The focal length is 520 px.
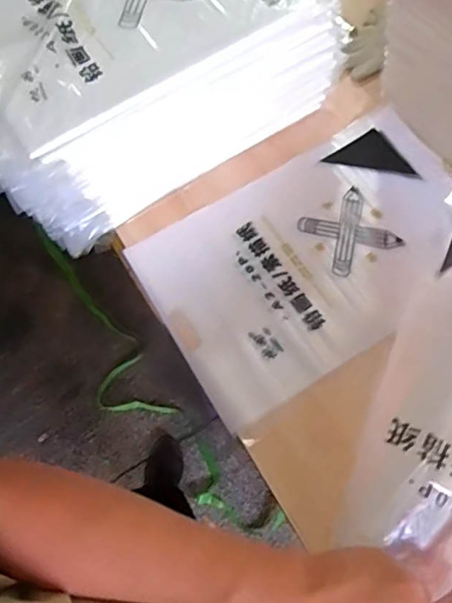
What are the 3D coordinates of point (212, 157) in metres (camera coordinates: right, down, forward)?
(-0.019, -0.215, 0.801)

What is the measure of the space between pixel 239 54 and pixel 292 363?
1.322ft

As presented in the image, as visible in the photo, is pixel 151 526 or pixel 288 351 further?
pixel 288 351

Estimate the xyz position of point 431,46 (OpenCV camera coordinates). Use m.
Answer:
(0.270, -0.332, 0.685)

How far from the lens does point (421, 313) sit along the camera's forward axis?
509 mm

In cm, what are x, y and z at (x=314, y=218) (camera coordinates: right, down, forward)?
(13.3, -12.2, 78.0)

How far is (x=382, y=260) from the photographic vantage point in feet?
2.439

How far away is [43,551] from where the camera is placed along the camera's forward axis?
33.7cm

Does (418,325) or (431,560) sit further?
(418,325)

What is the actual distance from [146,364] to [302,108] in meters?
0.860

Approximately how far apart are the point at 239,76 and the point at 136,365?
3.029 ft

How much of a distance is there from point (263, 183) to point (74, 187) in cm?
28.6

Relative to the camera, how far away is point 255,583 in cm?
34.0

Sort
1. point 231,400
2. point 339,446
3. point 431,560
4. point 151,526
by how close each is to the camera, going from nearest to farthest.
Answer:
point 151,526, point 431,560, point 339,446, point 231,400

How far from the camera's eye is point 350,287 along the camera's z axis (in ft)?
2.391

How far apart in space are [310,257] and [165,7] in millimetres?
376

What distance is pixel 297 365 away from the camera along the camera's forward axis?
687 millimetres

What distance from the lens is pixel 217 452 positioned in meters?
1.364

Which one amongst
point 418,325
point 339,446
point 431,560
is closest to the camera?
point 431,560

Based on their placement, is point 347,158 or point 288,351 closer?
point 288,351

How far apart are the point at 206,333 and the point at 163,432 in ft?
2.508

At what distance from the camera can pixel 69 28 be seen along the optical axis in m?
0.665

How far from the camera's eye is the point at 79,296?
151.7 cm
